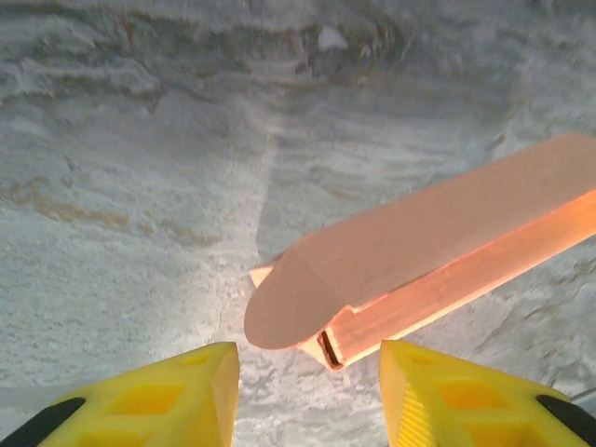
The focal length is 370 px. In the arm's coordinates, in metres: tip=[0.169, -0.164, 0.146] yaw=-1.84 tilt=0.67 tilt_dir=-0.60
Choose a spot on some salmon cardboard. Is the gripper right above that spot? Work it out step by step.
Salmon cardboard: pixel (369, 278)
Where the gripper would land: (252, 321)
Error right in the image ~ 0.019 m
Error up in the image ~ 0.022 m
Image right, in the arm's axes = (cos(yaw), sin(yaw)) = (cos(-1.84), sin(-1.84)) = (-0.266, -0.964)
Image up, in the arm's axes = (-sin(yaw), cos(yaw)) = (0.964, -0.266)
Move = error right * image right + error up * image up = 0.019 * (-0.266, -0.964) + 0.022 * (0.964, -0.266) = (0.016, -0.024) m
Goal = tip + move = (0.169, -0.164) + (0.016, -0.024) = (0.185, -0.188) m
Distance to move = sqrt(0.016**2 + (-0.024)**2) = 0.029 m
Lined up (within 0.02 m)? 0.029 >= 0.02, so no
